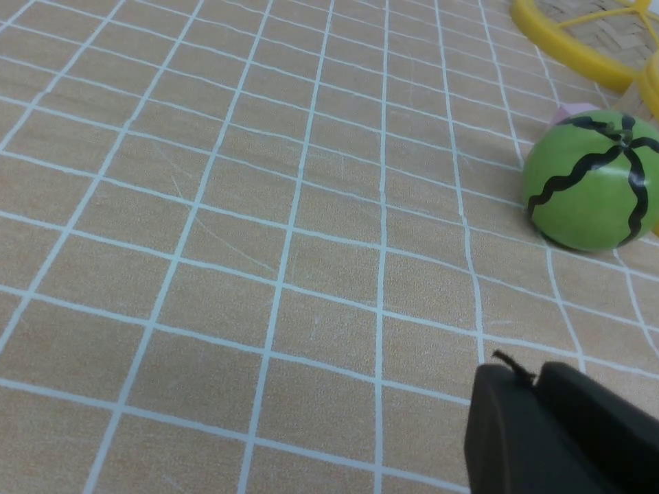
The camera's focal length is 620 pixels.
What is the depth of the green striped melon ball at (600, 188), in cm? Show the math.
Real size ≈ 7.3 cm
Opposite edges: (598, 110), (602, 250)
Size in the image = √((602 − 598)² + (250 − 110)²) = 140 px
Depth = focal length × real size ÷ size in the image = 620 × 7.3 ÷ 140 = 32.3 cm
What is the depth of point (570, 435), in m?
0.09
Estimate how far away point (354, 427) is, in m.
0.24
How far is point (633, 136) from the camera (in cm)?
30.9
